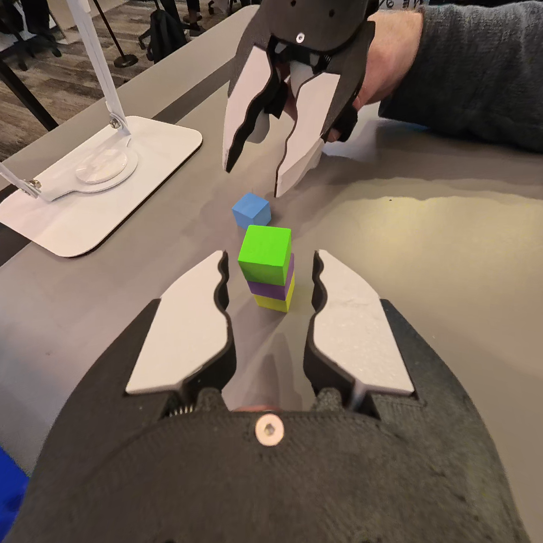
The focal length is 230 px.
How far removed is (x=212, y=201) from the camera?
0.825ft

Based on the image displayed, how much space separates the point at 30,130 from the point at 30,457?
2792mm

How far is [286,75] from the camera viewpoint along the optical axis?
0.668ft

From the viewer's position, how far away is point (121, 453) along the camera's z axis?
45 millimetres

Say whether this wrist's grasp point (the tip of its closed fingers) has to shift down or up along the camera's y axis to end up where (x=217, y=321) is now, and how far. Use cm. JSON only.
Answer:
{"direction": "down", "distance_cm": 2.8}

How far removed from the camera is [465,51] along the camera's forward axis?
0.645 feet

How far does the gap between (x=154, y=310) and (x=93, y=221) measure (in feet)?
0.752

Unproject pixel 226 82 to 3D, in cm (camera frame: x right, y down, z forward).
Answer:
(-7.6, -32.0, 38.6)

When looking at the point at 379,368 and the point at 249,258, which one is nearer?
the point at 379,368

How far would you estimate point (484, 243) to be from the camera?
0.648 ft

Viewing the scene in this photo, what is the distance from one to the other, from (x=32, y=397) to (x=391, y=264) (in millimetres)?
297

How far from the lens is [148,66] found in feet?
7.538

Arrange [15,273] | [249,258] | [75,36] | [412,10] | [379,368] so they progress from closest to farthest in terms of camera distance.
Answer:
[379,368] < [249,258] < [412,10] < [15,273] < [75,36]

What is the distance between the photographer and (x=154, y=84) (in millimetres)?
405

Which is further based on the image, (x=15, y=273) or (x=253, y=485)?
(x=15, y=273)

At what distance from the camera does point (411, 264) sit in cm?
19.4

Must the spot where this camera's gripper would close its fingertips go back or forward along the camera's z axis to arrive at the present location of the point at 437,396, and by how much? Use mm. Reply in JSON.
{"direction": "back", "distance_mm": 84}

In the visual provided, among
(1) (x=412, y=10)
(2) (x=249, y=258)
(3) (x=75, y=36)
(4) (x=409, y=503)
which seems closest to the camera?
(4) (x=409, y=503)

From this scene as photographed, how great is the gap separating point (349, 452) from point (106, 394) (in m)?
0.060

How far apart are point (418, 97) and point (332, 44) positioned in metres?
0.131

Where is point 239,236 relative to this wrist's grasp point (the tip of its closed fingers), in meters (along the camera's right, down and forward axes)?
(-0.032, -0.025, 0.082)

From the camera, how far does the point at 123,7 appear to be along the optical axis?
3.377 meters

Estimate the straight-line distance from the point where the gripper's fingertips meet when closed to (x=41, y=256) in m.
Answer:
0.252

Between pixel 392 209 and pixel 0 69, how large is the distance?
197.1 centimetres

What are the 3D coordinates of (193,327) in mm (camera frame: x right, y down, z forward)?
(-27, 19, 78)

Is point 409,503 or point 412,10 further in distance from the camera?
point 412,10

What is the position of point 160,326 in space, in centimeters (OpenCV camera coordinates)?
(-3.8, 1.9, 7.8)
